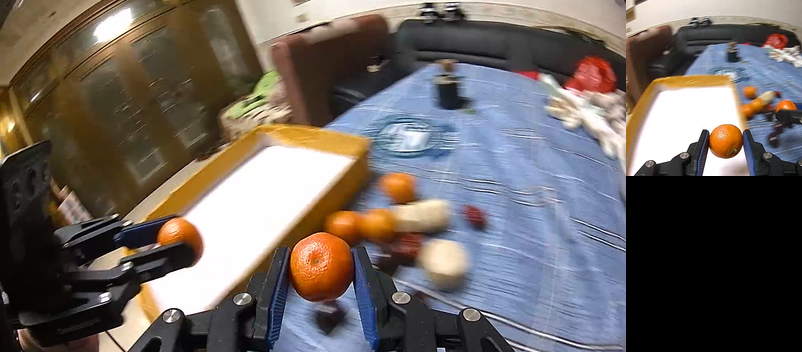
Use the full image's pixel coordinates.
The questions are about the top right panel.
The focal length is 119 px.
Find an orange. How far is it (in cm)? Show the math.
Pixel: (725, 141)
Edges: (708, 141), (742, 141)
Span in the image = 742 - 708 = 34 px
True span ~ 3.2 cm
Distance = focal length * true span / span in the image = 119 * 3.2 / 34 = 11.2 cm
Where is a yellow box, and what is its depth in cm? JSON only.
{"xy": [634, 110], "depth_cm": 20.7}
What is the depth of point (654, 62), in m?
1.110
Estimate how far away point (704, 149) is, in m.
0.097
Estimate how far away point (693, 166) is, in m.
0.071
